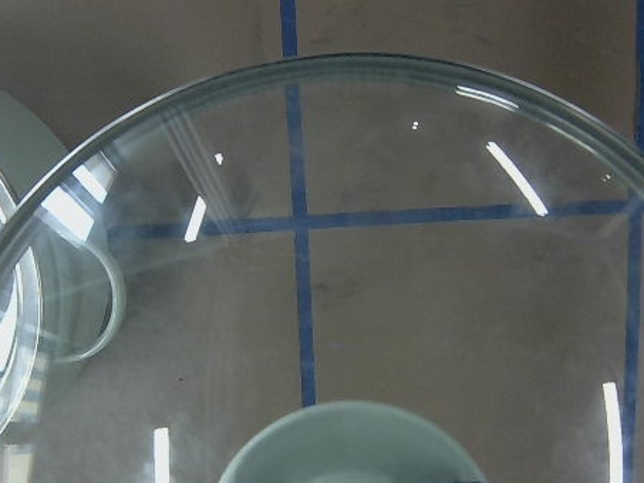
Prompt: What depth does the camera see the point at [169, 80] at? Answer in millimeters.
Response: 443 mm

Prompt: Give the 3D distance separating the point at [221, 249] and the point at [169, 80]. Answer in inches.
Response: 4.8 in

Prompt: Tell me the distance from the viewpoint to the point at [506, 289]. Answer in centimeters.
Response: 45.6 cm

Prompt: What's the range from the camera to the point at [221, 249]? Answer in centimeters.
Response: 41.4 cm

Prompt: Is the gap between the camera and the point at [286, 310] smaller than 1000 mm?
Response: yes

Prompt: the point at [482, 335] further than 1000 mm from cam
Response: no

